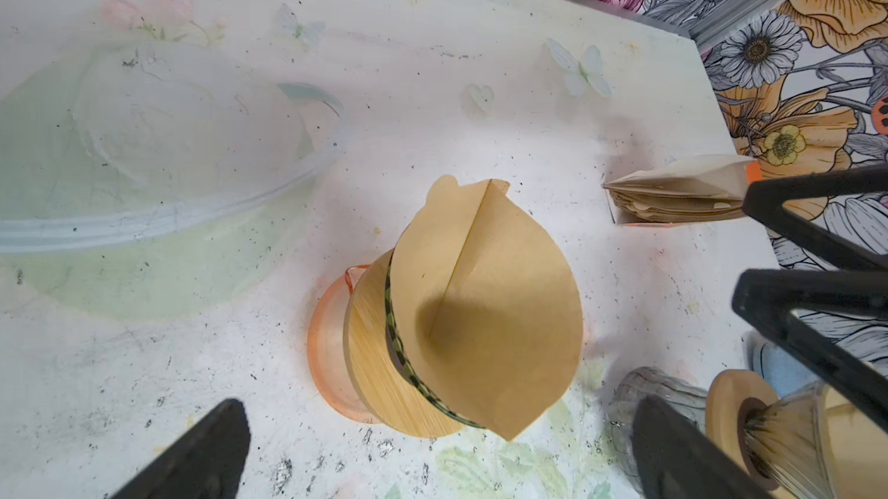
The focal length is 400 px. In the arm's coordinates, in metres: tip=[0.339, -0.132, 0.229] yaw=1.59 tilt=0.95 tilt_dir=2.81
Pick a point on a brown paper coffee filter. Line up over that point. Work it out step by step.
Brown paper coffee filter: at (486, 311)
Where the gripper would land: (300, 397)
Offset right in the picture ≈ 0.068 m
Offset up in the picture ≈ 0.040 m
Picture right, in the arm's axes = (cos(yaw), sin(yaw)) = (cos(1.59), sin(1.59)) = (-0.019, 1.000)
Picture up, in the arm's axes = (-sin(yaw), cos(yaw)) = (-1.000, -0.019)
Move = offset right · picture right + offset up · picture up = 0.068 · (-0.019, 1.000) + 0.040 · (-1.000, -0.019) = (-0.041, 0.067) m
Goal = tip + move = (0.339, -0.132) + (-0.041, 0.067) = (0.298, -0.065) m
Length of the move = √((-0.041)² + 0.067²) = 0.079 m
Lined up to begin with (within 0.02 m)? 0.079 ≥ 0.02, so no
